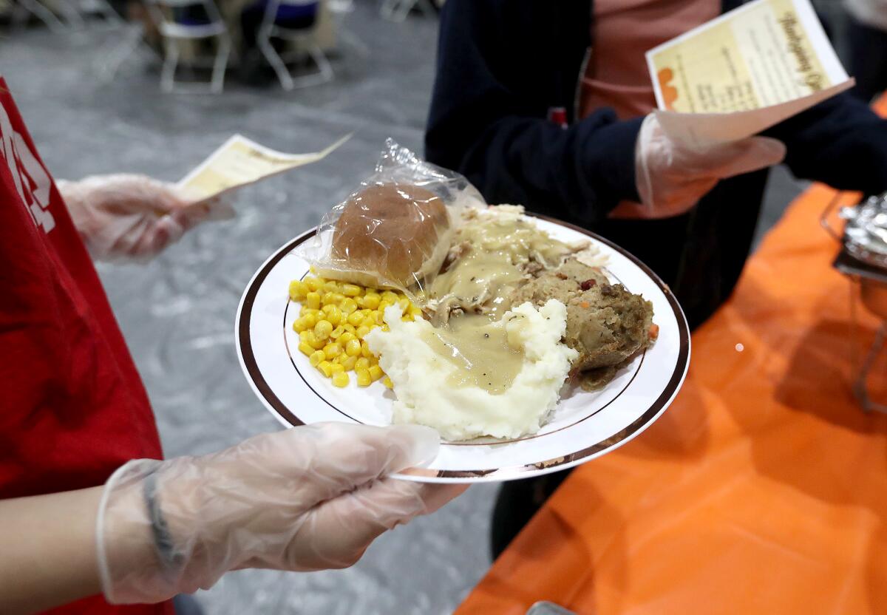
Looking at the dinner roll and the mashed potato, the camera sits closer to the mashed potato.
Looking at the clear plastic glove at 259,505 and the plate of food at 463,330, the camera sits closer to the clear plastic glove.
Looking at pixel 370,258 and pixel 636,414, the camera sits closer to pixel 636,414.
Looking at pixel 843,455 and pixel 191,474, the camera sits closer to pixel 191,474.
